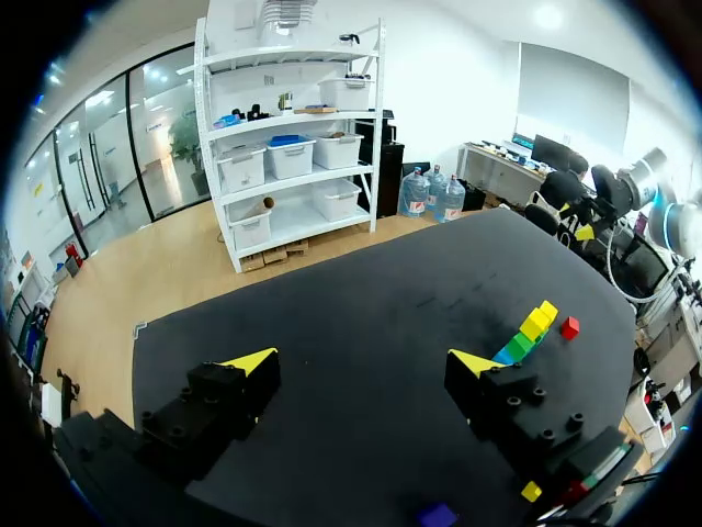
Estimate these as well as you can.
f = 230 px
[INFO] depth of the spot at pixel <454, 302> (centimetres): 38.5
[INFO] the spot at pixel <415, 370> camera range (centimetres): 28.7
[INFO] farther object (the spot at pixel <205, 160> | the spot at pixel <181, 261>): spot at pixel <181, 261>
